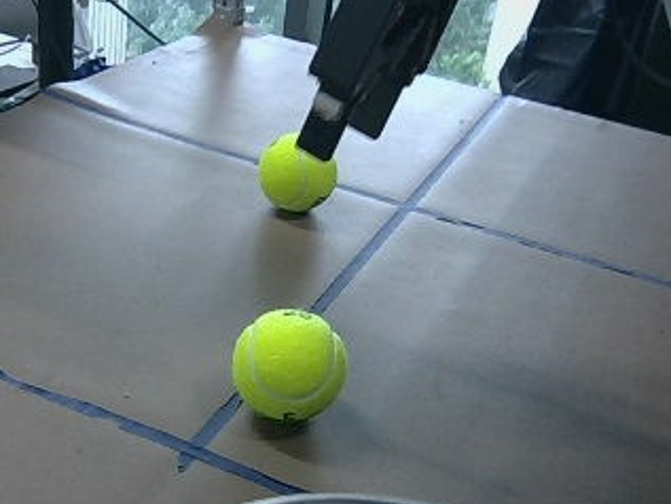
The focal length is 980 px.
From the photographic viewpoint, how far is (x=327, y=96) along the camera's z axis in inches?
21.53

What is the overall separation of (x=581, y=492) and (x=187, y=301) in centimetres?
29.8

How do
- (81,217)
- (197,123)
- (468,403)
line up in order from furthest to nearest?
(197,123), (81,217), (468,403)

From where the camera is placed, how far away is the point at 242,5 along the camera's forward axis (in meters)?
1.319

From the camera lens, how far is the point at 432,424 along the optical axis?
0.613 m

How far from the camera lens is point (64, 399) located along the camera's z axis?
0.584 meters

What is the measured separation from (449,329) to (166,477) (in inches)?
10.33

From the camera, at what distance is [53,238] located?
0.755m

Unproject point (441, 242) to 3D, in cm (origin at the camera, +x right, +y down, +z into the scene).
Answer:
(9.0, -0.8, 84.4)

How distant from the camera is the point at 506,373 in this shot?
26.62 inches

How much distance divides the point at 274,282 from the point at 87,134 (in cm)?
31.3

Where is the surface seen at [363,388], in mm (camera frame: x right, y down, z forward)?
(18, 88, 637)

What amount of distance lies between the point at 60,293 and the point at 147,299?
0.198 feet

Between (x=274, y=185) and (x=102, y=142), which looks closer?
(x=274, y=185)

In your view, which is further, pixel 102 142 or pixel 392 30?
pixel 102 142

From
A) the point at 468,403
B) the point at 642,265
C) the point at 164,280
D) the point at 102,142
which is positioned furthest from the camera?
the point at 102,142

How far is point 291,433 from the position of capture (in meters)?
0.586

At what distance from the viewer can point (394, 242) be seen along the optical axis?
83.2 cm

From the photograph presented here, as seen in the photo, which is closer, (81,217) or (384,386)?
(384,386)

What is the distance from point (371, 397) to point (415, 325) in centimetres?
10.0

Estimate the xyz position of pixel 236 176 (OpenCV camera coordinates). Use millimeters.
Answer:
(-92, -69, 906)

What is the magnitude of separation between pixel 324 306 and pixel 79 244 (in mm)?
196

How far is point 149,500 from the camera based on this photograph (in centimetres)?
51.7
